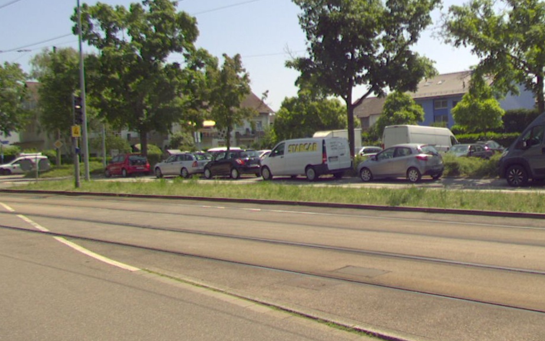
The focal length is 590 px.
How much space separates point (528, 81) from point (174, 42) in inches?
1084

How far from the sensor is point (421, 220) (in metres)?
11.2

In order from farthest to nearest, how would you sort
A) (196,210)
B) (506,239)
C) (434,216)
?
(196,210) → (434,216) → (506,239)

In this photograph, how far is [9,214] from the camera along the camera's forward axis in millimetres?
17988

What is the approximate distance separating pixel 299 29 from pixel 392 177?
8.71 m

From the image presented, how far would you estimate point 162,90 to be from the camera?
4062cm

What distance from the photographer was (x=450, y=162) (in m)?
24.2

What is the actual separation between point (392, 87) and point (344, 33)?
371 centimetres

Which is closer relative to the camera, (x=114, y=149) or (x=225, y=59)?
(x=225, y=59)

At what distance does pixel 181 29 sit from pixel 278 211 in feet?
96.6

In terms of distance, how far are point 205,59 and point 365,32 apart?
17024 mm

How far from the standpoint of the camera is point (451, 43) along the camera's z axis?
22.4m

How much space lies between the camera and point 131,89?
48.0 meters

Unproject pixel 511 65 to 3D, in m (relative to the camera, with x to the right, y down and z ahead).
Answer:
(9.48, -4.07, 22.17)

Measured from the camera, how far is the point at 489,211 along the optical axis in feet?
35.8

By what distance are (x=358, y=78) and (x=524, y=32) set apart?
10.8 metres

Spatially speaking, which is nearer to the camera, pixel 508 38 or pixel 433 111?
pixel 508 38

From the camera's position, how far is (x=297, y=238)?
985 cm

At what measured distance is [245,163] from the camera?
3099 centimetres

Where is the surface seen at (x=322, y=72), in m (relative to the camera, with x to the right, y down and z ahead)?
(2.43, -4.58, 28.46)

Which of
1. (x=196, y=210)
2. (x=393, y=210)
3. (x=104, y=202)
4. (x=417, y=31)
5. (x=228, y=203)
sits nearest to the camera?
(x=393, y=210)

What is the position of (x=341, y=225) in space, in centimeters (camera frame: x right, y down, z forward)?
(136, 104, 1144)

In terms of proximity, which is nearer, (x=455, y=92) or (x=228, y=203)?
(x=228, y=203)
